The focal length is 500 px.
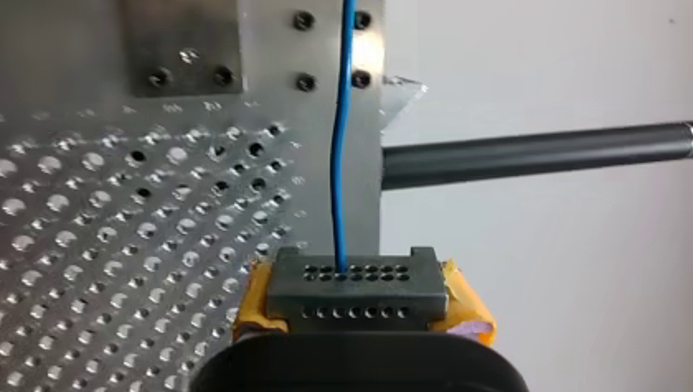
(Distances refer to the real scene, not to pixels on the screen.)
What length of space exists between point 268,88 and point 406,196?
225 mm

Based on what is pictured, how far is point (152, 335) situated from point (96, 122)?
124mm

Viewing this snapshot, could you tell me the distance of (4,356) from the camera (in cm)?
26.8

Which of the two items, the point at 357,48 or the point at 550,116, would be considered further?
the point at 550,116

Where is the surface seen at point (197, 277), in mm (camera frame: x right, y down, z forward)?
(-85, 47, 282)

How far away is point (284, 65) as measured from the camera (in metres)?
0.259

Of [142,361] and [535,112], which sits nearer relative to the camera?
[142,361]

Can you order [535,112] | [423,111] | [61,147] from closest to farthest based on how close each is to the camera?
[61,147] < [423,111] < [535,112]

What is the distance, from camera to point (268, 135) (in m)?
0.268

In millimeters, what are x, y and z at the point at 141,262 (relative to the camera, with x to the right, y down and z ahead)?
(-112, 37, 272)

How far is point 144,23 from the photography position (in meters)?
0.234

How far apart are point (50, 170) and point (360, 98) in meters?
0.161

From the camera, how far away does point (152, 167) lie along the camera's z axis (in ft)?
0.847

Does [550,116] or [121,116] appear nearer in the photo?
[121,116]

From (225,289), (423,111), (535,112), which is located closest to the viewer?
(225,289)

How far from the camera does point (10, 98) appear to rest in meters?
0.233

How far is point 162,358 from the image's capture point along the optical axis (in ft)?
0.961

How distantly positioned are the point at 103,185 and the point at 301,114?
10.8 centimetres

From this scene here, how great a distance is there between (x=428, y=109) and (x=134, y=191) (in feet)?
0.816

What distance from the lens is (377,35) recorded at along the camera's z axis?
0.263 metres

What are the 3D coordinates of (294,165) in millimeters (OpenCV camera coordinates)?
(-29, -17, 277)

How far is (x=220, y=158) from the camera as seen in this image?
265mm

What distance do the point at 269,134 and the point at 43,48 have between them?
0.361 feet
